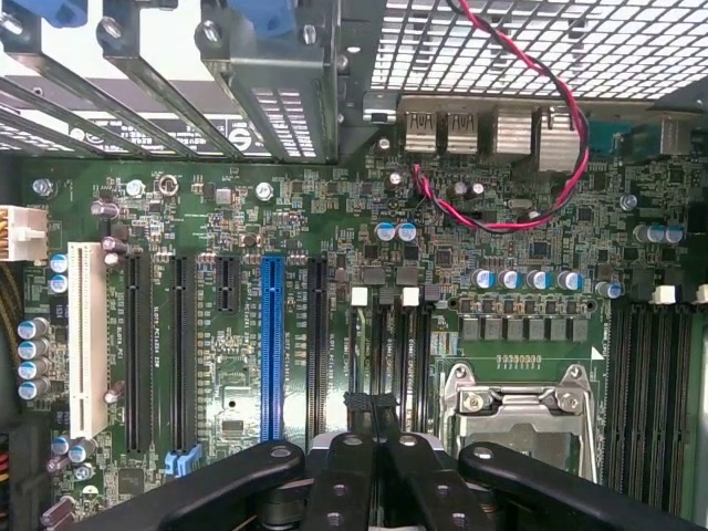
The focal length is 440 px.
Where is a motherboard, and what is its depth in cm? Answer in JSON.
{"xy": [245, 293], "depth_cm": 20.1}
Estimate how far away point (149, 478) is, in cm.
20.4
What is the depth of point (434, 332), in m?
0.205
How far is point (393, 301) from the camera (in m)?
0.184
